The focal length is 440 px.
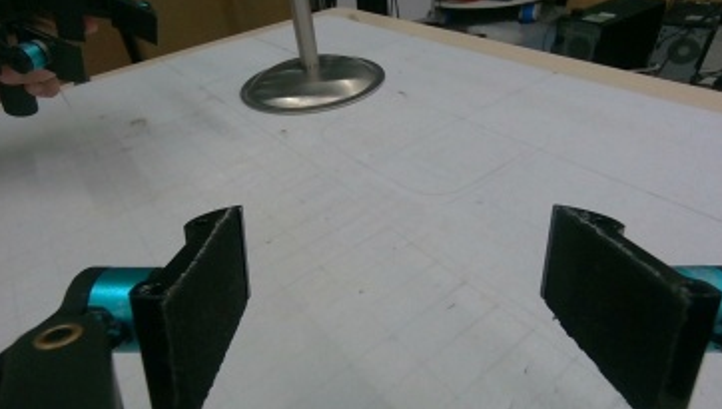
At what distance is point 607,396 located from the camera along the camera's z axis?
0.16 meters

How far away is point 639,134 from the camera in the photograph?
1.022ft

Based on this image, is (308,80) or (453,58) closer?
(308,80)

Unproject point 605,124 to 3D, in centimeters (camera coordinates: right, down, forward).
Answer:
(18.2, -5.9, 32.8)

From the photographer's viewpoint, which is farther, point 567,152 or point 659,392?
point 567,152

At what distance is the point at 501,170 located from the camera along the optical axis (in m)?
0.29

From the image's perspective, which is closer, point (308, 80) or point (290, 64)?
point (308, 80)

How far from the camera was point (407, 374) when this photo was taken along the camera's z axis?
0.584ft

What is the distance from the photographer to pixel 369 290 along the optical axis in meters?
0.22

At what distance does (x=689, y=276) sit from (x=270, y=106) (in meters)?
0.37

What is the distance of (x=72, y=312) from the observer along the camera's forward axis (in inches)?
2.71

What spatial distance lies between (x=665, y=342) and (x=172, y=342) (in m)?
0.08

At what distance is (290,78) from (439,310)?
1.054ft

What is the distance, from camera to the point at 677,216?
24.0 cm

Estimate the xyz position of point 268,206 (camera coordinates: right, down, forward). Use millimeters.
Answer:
(-61, 1, 282)

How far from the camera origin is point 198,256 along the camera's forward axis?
3.02 inches

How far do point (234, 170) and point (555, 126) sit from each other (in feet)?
0.80

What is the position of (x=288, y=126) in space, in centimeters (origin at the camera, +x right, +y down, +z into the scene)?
(-6.3, -6.7, 37.6)

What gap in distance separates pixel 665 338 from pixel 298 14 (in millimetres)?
405

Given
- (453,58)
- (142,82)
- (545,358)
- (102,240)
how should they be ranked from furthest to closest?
(142,82) > (453,58) > (102,240) > (545,358)

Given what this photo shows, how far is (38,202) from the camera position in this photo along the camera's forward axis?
0.31 metres

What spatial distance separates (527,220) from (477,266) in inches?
1.91

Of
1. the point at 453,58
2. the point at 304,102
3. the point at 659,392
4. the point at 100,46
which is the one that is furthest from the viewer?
the point at 100,46
